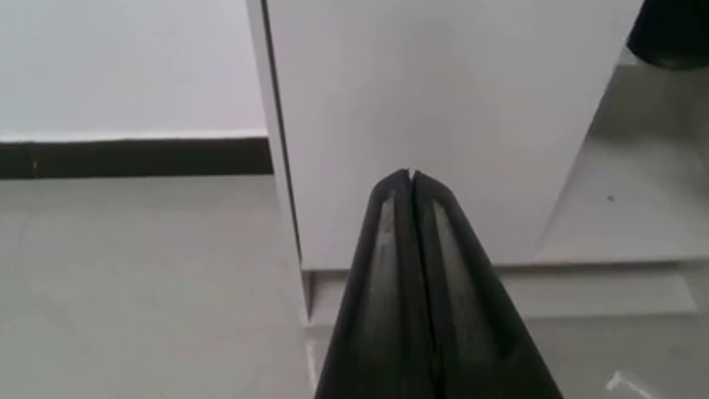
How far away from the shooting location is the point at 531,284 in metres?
0.62

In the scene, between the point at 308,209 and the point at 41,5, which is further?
the point at 41,5

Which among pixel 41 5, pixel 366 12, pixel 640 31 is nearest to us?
pixel 366 12

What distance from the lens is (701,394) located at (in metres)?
0.56

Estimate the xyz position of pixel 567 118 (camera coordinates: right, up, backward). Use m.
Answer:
(0.143, 0.055, -0.375)

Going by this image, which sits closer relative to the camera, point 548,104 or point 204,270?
point 548,104

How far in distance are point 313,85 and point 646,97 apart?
44.6 cm

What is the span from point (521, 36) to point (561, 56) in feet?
0.11

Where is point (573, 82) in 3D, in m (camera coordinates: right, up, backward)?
(0.139, 0.074, -0.353)

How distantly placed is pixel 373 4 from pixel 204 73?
0.34m

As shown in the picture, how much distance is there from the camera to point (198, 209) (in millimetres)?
673

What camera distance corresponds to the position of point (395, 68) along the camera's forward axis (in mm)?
338

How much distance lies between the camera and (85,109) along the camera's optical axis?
2.066 ft

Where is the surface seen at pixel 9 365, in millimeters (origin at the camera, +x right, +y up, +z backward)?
(-353, -171, -565)

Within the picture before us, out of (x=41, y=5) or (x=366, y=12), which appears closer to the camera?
(x=366, y=12)

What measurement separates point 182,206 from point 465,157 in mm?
400

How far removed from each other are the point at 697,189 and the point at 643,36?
224mm

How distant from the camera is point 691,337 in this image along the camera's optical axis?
0.59 metres

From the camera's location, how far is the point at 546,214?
45.7 cm

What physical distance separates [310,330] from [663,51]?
1.360 feet

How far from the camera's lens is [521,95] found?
35.9 centimetres

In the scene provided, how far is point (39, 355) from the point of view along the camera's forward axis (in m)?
0.57

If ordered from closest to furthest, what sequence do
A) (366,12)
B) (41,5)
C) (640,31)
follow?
(366,12) < (640,31) < (41,5)
